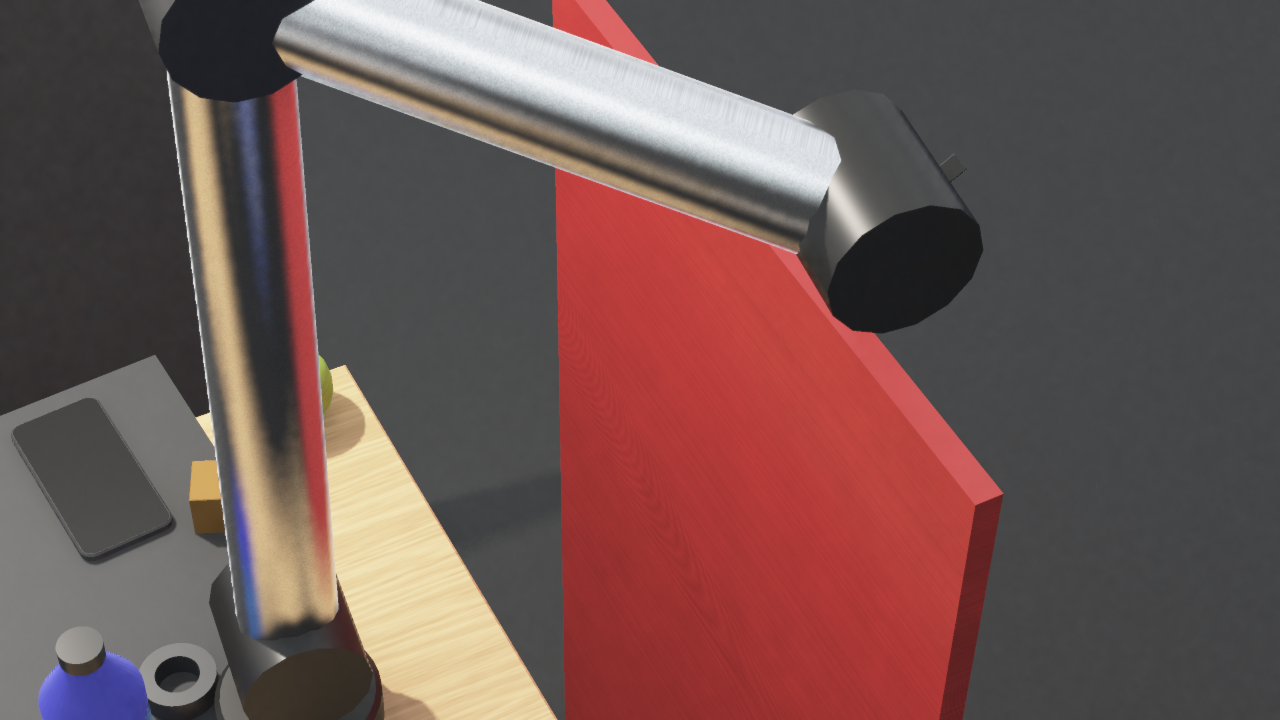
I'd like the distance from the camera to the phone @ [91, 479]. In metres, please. 1.90 m
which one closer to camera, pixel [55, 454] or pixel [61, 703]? pixel [61, 703]
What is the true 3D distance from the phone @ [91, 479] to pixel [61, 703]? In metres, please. 0.33 m
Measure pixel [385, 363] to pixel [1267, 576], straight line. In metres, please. 1.01 m
